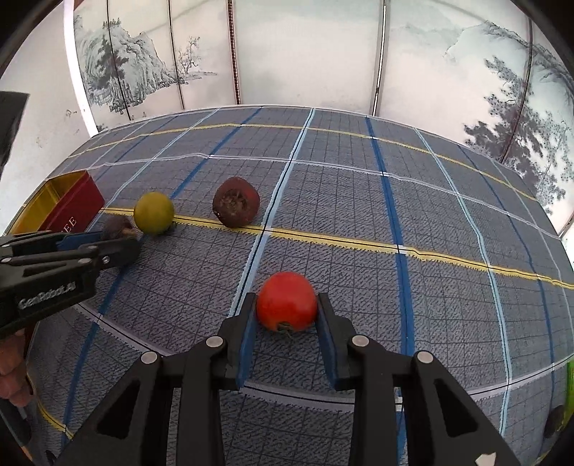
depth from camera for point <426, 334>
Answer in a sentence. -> It's roughly 10.8 centimetres from the lens.
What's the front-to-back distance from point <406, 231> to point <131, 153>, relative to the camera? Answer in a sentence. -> Point <131, 153> sits 13.2 centimetres further back.
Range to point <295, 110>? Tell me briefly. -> 36.4 centimetres.
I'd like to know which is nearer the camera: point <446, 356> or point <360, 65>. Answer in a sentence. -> Point <446, 356> sits closer.
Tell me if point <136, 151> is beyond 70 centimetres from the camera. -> No
